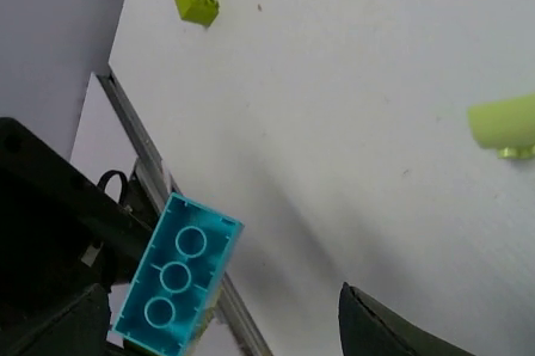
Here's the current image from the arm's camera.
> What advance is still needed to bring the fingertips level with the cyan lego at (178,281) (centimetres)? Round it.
3 centimetres
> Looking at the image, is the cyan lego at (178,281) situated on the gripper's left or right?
left
